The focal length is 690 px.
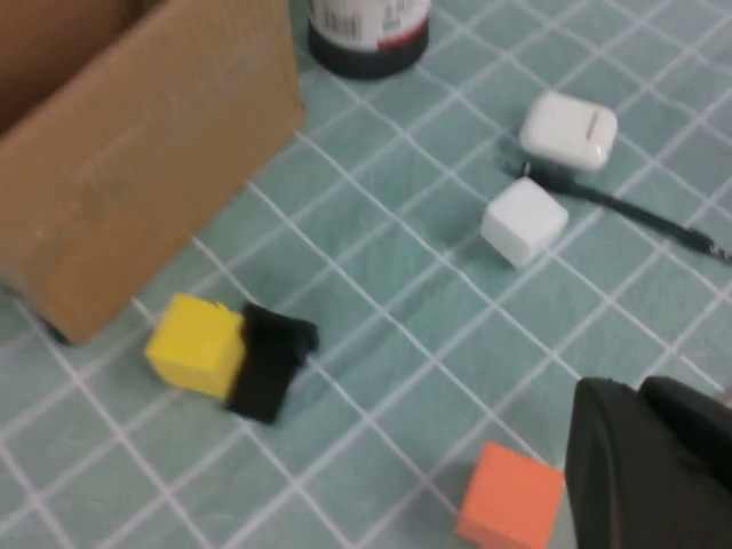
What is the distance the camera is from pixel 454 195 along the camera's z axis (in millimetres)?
434

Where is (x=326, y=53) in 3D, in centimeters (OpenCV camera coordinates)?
(-2.4, -16.2, 48.7)

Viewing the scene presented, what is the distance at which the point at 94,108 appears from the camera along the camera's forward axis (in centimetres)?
31.2

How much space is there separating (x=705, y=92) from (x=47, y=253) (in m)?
0.415

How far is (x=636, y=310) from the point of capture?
0.392 meters

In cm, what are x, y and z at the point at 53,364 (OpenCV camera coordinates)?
(-18.0, 4.7, 40.7)

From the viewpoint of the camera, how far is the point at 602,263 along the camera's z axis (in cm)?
40.9

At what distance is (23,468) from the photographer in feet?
1.231

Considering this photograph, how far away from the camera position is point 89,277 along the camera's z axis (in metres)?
0.367

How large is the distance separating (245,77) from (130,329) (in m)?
0.162

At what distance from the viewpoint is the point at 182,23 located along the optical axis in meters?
0.327

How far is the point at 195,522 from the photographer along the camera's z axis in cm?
35.4

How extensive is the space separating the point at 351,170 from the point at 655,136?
19.6 centimetres

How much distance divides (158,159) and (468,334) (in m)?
0.193

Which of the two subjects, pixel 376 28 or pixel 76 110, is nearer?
pixel 76 110

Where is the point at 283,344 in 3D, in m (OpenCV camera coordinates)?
(-0.043, 0.034, 0.377)

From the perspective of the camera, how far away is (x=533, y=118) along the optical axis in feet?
1.442

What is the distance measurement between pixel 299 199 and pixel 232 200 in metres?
0.042

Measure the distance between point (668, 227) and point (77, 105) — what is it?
327 millimetres

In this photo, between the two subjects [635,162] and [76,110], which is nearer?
[76,110]
